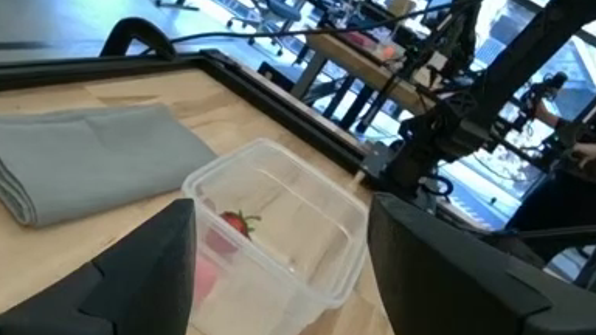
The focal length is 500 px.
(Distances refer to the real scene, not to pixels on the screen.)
line length the spot at pixel x=124, y=245 to the spot at pixel x=48, y=113 ... 38.9 cm
the spot at pixel x=124, y=245 depth ... 7.9 cm
true distance the spot at pixel x=90, y=3 to the spot at pixel x=505, y=303 ... 374.9 cm
camera-nearest of the spot at pixel x=110, y=6 and the spot at pixel x=48, y=113 ... the spot at pixel x=48, y=113
